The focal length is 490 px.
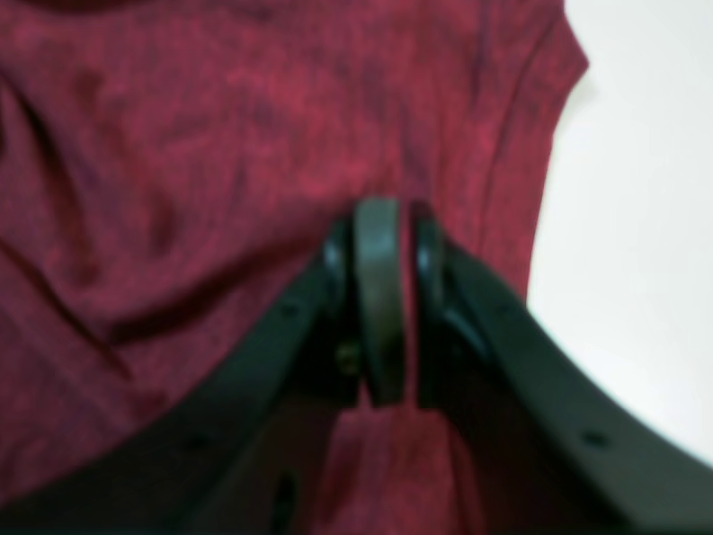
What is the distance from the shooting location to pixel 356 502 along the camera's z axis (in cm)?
11.9

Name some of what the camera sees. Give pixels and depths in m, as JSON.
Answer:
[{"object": "shirt", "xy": [183, 127], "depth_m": 0.133}]

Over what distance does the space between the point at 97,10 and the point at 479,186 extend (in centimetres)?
11.1

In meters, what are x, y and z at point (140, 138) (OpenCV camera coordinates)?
(-0.054, -0.033, 0.132)

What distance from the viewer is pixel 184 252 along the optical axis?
4.93 inches

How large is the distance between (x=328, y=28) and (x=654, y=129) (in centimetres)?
10.9

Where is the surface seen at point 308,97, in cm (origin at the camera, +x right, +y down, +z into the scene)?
(-1.2, -4.6, 13.5)

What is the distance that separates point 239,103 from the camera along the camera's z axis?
134 mm

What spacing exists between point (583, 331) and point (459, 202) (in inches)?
2.17

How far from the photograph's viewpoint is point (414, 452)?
0.394ft

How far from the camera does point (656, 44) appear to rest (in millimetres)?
161

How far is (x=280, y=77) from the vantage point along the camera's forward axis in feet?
0.445

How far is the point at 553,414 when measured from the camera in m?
0.059

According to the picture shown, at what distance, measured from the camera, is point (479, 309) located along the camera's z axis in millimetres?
79

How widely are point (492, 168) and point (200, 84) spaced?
0.267 ft
